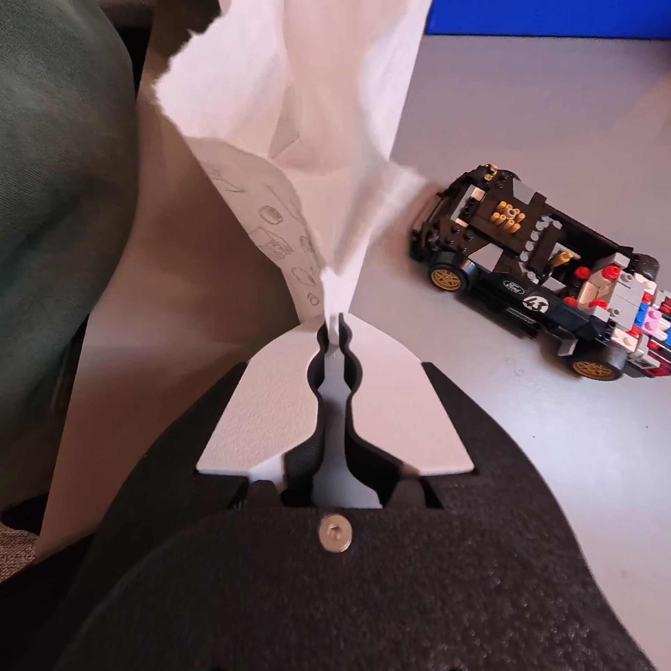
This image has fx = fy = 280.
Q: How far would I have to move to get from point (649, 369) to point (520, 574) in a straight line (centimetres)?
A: 18.6cm
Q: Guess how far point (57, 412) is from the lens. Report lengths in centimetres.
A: 15.2cm
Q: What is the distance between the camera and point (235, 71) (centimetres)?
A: 8.2cm
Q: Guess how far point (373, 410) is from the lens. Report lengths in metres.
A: 0.078m
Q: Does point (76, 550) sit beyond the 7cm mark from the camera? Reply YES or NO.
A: YES
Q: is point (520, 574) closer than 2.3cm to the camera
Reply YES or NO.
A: NO
